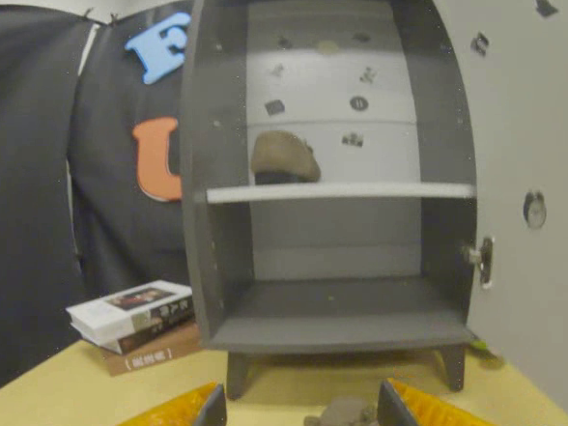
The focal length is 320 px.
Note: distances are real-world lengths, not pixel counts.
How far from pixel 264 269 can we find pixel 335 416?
39.1 centimetres

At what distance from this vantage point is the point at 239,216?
527mm

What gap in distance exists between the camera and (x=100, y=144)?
0.917 metres

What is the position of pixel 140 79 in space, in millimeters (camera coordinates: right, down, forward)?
(-493, -566, 944)

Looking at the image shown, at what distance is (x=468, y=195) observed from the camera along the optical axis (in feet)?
1.133

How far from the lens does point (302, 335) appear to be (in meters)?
0.346

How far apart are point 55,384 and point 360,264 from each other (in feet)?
2.099

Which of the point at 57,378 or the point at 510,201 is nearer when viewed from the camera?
the point at 510,201

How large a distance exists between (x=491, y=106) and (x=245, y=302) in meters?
0.462

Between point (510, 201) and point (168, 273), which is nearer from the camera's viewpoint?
point (510, 201)

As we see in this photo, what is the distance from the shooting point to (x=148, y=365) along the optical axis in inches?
18.11

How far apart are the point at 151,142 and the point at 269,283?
657 millimetres

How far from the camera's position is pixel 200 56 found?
37.4 cm

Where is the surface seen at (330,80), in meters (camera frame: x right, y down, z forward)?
(0.094, -0.332, 0.623)

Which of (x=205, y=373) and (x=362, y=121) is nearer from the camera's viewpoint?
(x=205, y=373)

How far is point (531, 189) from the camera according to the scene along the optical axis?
0.228m

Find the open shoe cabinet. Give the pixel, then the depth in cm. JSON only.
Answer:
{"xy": [333, 165], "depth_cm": 61.9}

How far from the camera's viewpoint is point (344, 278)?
1.924 feet
